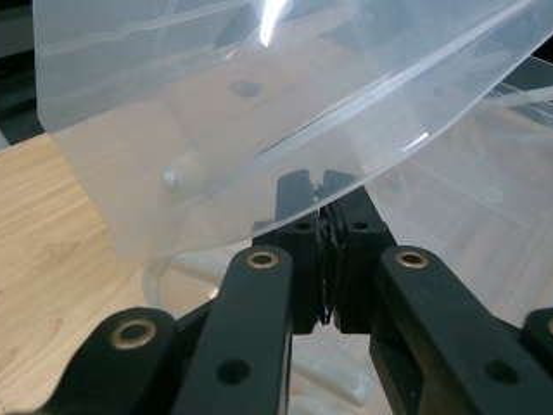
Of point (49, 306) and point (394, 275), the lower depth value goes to point (394, 275).
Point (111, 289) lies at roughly 31.5 centimeters from the camera.
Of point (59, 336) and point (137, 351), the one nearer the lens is point (137, 351).
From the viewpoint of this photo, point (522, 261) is 34.3 centimeters away.
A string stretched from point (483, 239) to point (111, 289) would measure 34.2 centimeters.
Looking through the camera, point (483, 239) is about 35.6 centimeters away.
